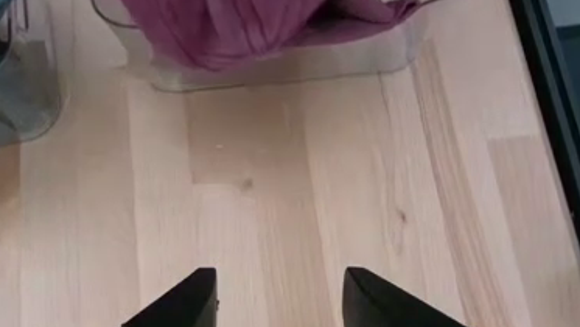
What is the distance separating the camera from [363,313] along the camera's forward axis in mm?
96

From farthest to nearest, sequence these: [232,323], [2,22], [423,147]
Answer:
[423,147] → [232,323] → [2,22]

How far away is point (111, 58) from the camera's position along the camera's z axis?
43.5cm

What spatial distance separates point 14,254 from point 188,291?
34.9cm

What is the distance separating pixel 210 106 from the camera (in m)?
0.42

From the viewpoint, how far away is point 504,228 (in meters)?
0.40

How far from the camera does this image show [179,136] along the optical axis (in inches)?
16.22

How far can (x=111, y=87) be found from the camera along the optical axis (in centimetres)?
42.5

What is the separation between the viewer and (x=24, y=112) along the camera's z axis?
0.37m

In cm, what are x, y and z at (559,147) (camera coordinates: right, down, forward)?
(21.1, -1.2, 42.4)

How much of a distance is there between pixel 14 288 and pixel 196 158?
17.6 cm

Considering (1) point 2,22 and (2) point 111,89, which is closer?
(1) point 2,22

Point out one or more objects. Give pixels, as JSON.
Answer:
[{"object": "clear bin", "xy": [266, 67]}]

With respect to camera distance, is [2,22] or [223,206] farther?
[223,206]

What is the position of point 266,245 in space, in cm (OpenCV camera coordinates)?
(-1.9, 6.3, 38.4)

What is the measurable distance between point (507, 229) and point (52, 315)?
0.35 meters

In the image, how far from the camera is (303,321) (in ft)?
1.20

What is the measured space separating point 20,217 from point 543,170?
1.367 feet
